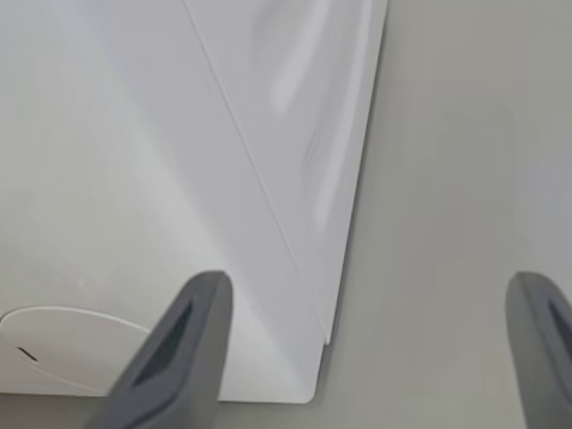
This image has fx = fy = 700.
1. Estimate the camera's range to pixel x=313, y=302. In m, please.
About 0.390 m from the camera.
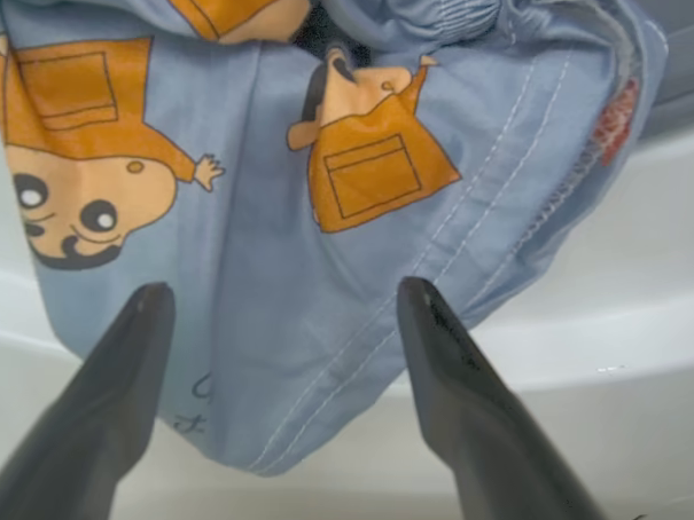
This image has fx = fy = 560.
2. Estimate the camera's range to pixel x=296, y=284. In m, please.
About 0.136 m from the camera.
